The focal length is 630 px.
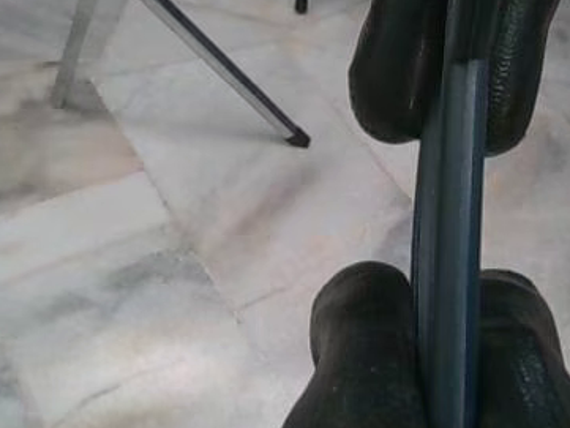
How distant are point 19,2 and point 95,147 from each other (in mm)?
386

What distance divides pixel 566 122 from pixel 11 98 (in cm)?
90.7

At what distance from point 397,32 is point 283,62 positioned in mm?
1052

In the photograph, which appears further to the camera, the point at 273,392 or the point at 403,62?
the point at 273,392

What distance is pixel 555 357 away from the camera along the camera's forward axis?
0.07 metres

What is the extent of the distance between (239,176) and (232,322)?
24.2cm

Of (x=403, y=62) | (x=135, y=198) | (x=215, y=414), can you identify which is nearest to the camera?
(x=403, y=62)

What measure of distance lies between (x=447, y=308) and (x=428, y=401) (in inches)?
0.41

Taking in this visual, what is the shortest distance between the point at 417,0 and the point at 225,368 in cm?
77.5

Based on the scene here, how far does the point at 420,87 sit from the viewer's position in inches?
3.46

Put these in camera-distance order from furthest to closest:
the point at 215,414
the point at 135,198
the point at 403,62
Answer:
the point at 135,198, the point at 215,414, the point at 403,62

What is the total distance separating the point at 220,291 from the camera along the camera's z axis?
0.88m

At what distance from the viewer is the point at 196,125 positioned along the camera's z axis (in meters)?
1.05

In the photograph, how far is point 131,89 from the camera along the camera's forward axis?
110.3 centimetres

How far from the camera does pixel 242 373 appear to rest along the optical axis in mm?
814

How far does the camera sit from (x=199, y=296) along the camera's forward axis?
2.894ft

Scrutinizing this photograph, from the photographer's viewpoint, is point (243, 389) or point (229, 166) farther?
point (229, 166)

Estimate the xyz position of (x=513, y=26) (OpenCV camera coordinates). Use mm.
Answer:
(30, -25, 83)

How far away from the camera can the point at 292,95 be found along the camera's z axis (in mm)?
1069

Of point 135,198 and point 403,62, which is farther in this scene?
point 135,198

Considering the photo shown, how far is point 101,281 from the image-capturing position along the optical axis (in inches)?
35.79

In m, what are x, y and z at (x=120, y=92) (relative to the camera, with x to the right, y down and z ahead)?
(-0.265, -0.196, 1.101)

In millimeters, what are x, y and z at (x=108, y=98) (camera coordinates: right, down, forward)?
(-284, -185, 1096)
